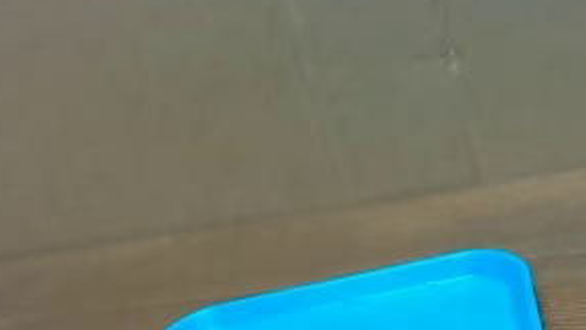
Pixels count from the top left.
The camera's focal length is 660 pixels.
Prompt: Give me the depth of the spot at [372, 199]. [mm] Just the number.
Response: 685

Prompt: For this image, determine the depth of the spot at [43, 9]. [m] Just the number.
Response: 0.771

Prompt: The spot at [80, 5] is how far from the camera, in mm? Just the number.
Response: 748

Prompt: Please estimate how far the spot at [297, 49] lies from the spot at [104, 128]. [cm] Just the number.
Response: 27.5

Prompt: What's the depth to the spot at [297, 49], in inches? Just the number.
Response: 25.9

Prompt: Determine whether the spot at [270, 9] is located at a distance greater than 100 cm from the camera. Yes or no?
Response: no

